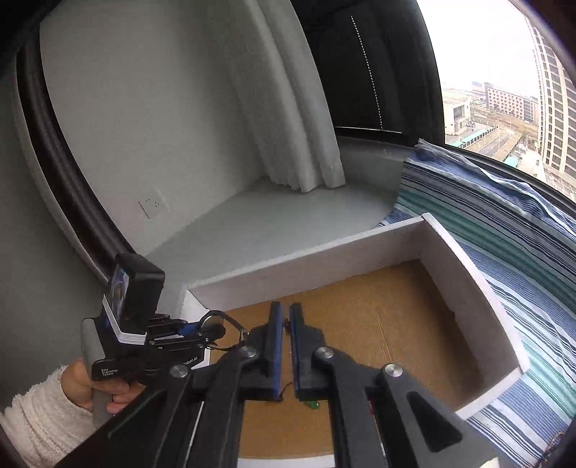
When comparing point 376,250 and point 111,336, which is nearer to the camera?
point 111,336

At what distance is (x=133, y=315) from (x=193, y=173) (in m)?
0.761

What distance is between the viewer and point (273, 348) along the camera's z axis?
0.277 feet

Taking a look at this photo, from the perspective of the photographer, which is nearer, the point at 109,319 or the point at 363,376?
the point at 363,376

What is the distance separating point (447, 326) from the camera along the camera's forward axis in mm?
269

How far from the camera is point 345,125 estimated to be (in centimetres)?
71.7

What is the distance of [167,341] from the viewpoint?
0.181 meters

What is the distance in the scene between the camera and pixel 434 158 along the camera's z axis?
41.7 centimetres

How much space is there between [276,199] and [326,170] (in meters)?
0.201

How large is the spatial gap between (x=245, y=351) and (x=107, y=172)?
87.0 centimetres

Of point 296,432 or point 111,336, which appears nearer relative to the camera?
point 111,336

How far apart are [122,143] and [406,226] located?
89.2 cm

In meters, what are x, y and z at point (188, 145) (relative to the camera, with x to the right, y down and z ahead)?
(-0.364, -0.388, 0.715)

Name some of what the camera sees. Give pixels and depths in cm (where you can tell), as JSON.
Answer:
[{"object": "white curtain", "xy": [299, 126], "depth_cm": 57.8}, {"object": "watch", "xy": [216, 326], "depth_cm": 26.7}, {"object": "blue striped cloth", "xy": [504, 223]}, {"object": "white box", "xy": [360, 248], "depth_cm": 36.1}]

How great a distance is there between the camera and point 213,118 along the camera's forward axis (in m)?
0.710

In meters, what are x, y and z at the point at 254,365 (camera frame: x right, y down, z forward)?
(-0.012, 0.046, 0.077)

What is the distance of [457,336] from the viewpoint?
0.249 metres

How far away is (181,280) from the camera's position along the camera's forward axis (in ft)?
1.923
